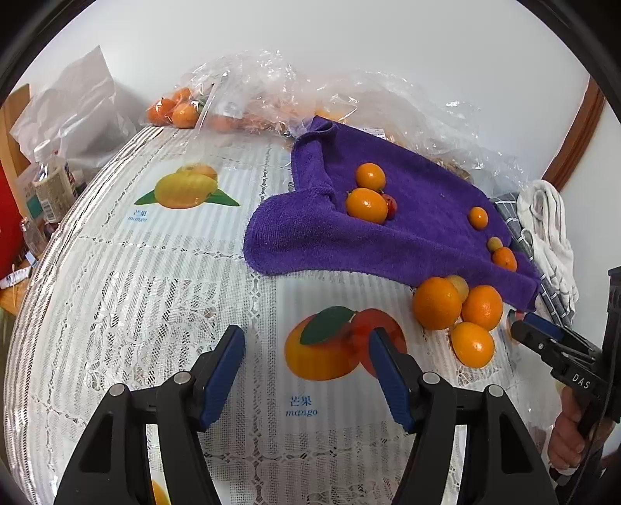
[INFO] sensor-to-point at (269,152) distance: 10 in
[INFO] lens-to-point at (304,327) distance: 5 in
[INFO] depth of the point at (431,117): 12 in
